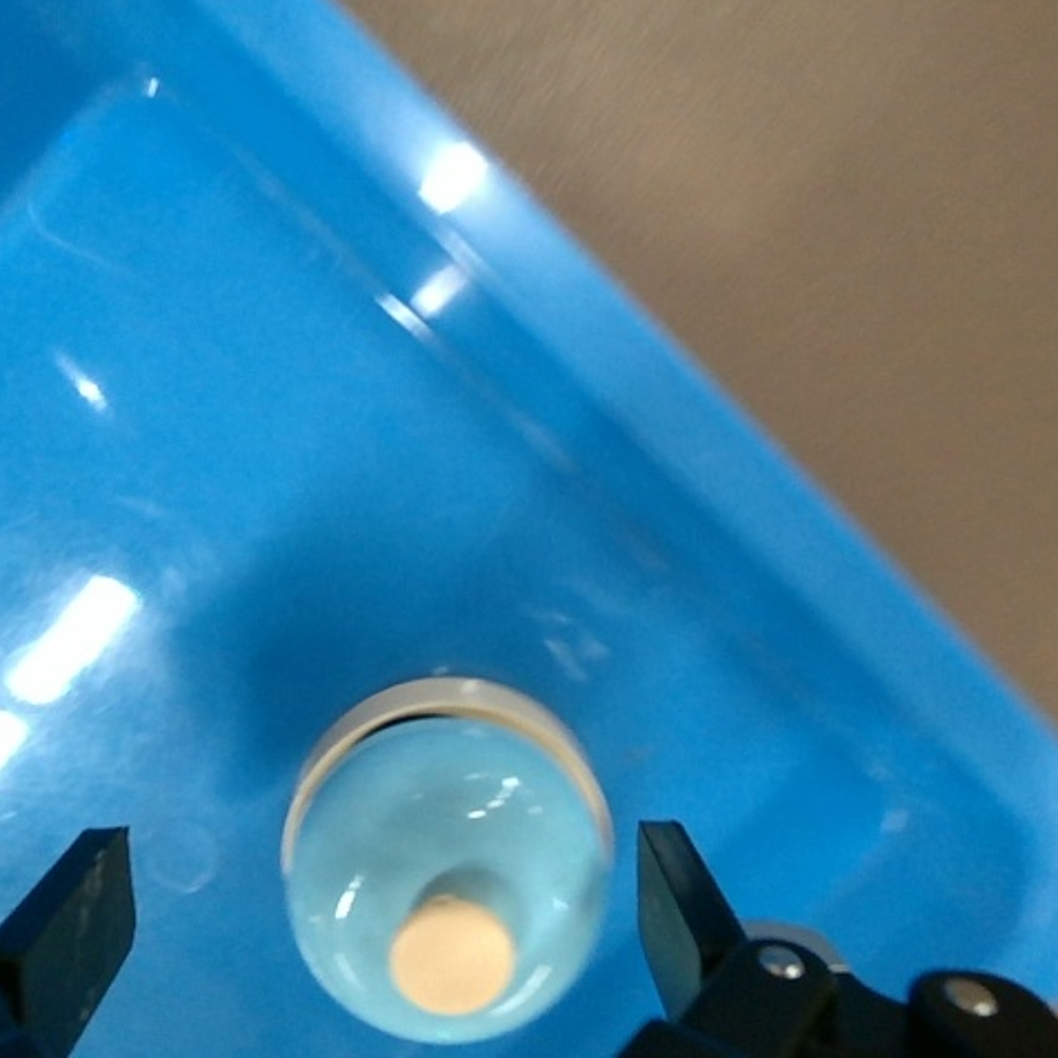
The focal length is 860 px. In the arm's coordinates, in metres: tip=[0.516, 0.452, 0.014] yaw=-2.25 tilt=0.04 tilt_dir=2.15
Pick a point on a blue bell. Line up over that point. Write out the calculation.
Blue bell: at (447, 865)
Spot straight below the gripper: (383, 841)
Gap right in the picture ≈ 0.012 m
Gap up in the picture ≈ 0.004 m
Picture right, in the arm's axes = (cos(yaw), sin(yaw)) = (cos(-2.25), sin(-2.25)) = (-0.628, -0.778)
Picture up, in the arm's axes = (-sin(yaw), cos(yaw)) = (0.778, -0.628)
Move = gap right × picture right + gap up × picture up = 0.012 × (-0.628, -0.778) + 0.004 × (0.778, -0.628) = (-0.004, -0.012) m
Goal = tip + move = (0.516, 0.452) + (-0.004, -0.012) = (0.512, 0.440) m
Distance to move = √((-0.004)² + (-0.012)²) = 0.013 m
Lined up before the move (within 0.02 m)? 0.013 < 0.02, so yes
